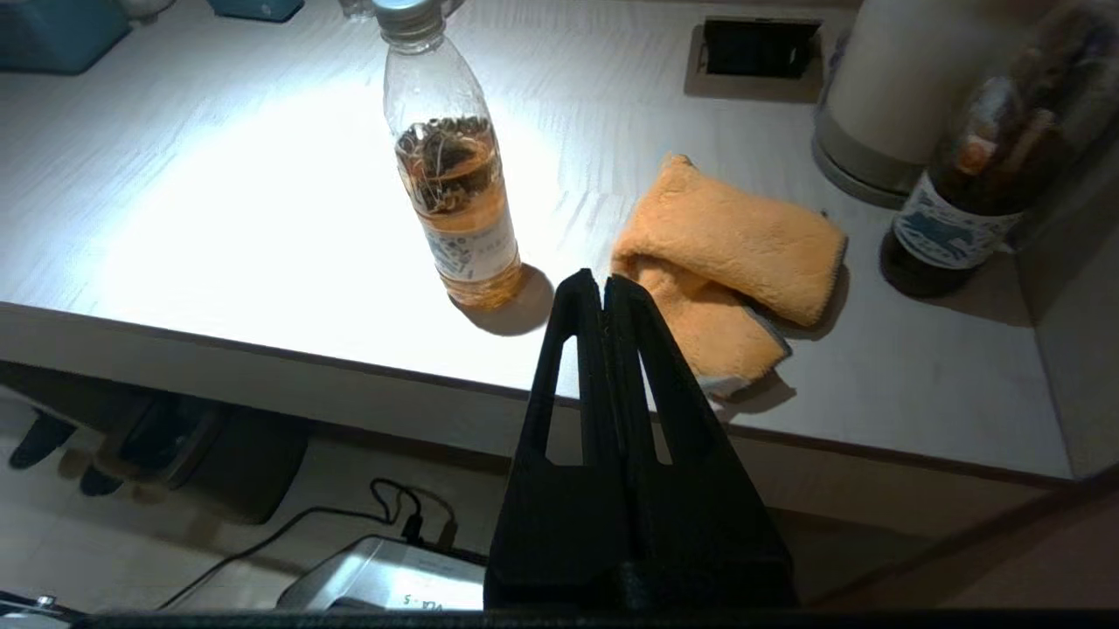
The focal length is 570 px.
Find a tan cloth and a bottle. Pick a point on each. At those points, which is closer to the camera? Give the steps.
Tan cloth: at (712, 243), depth: about 38.8 cm
Bottle: at (437, 114), depth: about 31.1 cm
Compare the depths: 31.1 < 38.8
Answer: bottle
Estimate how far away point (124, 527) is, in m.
1.214
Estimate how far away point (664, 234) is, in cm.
39.3
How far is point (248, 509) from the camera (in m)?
1.111
